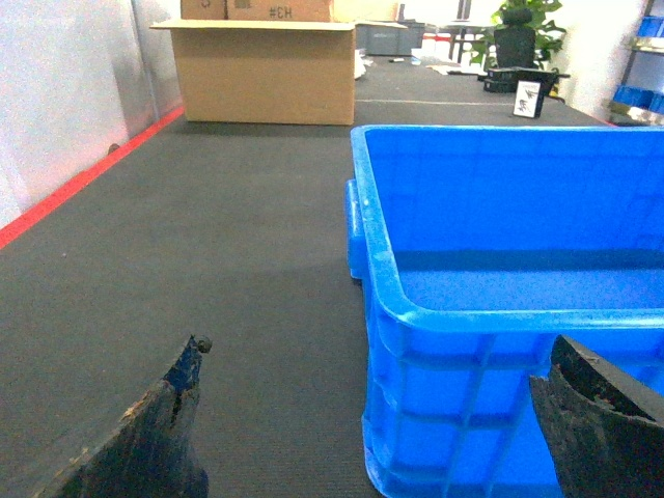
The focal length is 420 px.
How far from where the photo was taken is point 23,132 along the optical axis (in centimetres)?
68.7

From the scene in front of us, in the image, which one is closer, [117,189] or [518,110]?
[117,189]

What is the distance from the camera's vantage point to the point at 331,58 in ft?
3.520

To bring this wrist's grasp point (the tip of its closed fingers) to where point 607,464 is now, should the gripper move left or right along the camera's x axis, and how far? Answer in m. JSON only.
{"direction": "right", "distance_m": 0.042}

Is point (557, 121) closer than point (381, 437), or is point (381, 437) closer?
point (381, 437)

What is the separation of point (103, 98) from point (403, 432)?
98.8 centimetres

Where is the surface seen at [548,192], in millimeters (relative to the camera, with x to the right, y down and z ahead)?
(246, -81, 504)

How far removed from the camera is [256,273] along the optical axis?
20.36 inches

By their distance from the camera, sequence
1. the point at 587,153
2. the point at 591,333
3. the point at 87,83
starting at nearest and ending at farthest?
the point at 591,333, the point at 587,153, the point at 87,83

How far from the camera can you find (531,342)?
7.89 inches

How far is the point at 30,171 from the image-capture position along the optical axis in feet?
2.299

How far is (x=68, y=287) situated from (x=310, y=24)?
0.829 m

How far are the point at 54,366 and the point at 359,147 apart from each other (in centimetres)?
34.3

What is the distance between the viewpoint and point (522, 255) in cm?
53.5

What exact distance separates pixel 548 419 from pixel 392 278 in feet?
0.408

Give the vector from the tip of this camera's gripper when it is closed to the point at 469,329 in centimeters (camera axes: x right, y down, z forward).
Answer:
(4.8, 0.8, 8.8)

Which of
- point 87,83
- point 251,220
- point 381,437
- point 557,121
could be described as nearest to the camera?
point 381,437

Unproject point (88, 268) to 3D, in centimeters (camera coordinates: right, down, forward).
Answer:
(-31.5, 1.0, 52.4)

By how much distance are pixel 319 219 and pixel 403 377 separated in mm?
455

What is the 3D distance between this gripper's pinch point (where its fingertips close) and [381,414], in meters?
0.186

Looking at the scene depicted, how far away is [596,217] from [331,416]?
0.414 m

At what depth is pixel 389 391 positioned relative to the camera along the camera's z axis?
239mm

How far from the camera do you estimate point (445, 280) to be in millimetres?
492

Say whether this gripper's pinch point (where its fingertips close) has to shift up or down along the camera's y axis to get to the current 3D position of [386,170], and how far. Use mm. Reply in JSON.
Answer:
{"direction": "up", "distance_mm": 124}

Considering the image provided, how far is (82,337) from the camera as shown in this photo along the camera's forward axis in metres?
0.413

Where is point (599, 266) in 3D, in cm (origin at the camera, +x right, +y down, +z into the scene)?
(31.7, 0.7, 52.0)

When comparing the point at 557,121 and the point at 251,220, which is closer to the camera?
the point at 251,220
